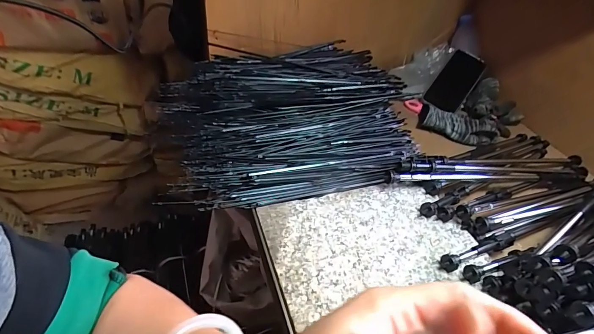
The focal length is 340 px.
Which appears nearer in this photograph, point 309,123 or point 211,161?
point 211,161

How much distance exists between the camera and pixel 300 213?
0.438m

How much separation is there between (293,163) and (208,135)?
0.146 metres

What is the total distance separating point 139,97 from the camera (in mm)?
1099

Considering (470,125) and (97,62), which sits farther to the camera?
(97,62)

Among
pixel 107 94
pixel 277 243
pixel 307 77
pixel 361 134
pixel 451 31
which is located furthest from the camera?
pixel 107 94

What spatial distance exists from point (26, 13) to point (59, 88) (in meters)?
0.227

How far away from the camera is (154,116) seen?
113.0cm

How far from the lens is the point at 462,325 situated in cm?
11.4

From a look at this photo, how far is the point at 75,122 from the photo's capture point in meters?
1.166

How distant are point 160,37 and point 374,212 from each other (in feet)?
2.425

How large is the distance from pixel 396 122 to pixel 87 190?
1338 mm

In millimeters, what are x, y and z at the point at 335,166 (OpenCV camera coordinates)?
(56, -1, 486)

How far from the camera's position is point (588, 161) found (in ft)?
1.877

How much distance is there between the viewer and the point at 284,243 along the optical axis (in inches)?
15.73

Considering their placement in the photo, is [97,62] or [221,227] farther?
[97,62]

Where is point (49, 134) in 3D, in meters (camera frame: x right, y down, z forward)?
(-0.860, -0.114, 1.176)

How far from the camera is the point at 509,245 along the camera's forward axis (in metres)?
0.425

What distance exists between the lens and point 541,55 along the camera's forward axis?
24.72 inches

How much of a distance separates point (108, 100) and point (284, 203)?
0.943 metres

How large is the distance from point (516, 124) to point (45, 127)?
138.0cm

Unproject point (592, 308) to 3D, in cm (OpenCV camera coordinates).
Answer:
(24.9, 11.9, 28.4)

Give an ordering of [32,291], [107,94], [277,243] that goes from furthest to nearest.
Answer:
[107,94] > [277,243] > [32,291]
